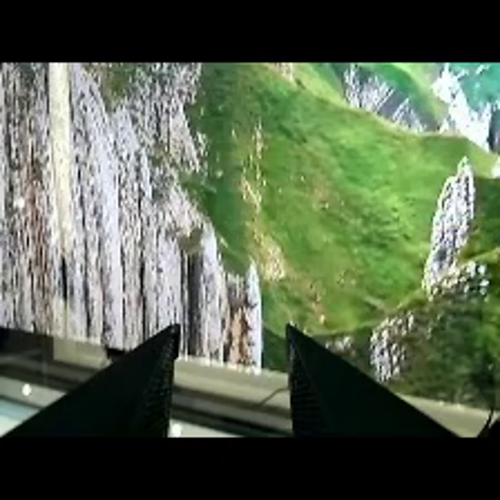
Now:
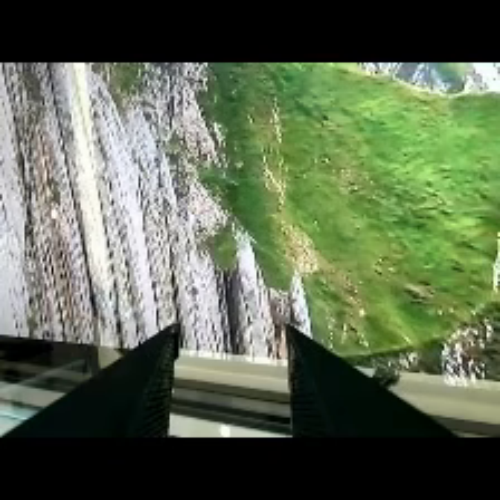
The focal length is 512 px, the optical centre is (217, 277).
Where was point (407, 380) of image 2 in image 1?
hidden
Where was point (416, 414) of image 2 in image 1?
on the gripper
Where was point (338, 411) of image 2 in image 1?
on the gripper
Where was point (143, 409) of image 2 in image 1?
on the gripper
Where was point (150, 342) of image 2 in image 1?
on the gripper
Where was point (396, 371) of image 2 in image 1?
hidden
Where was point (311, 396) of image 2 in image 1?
on the gripper
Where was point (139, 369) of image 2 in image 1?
on the gripper
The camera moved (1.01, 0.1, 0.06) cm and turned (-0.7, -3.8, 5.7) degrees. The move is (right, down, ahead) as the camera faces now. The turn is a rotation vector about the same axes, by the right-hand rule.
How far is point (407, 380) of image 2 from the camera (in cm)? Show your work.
Same point in image 1: hidden, so can't triangulate
Depth by eye ~ 41.9 cm
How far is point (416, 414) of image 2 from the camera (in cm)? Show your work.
Same point in image 1: it moves with the camera, so can't triangulate
Depth by eye ~ 10.9 cm
